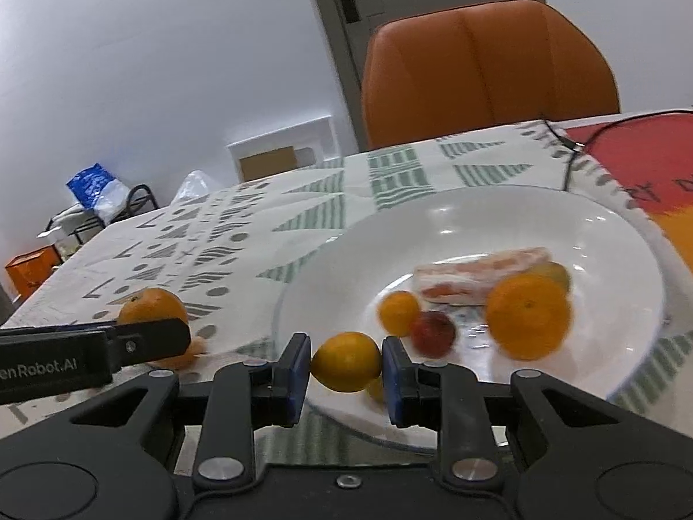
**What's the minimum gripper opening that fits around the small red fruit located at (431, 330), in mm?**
23 millimetres

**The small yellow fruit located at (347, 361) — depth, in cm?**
12.3 centimetres

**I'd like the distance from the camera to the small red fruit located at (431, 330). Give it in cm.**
20.9 centimetres

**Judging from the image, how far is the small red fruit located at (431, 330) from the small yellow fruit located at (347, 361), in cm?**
9.6 centimetres

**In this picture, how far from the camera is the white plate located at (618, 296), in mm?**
187 millimetres

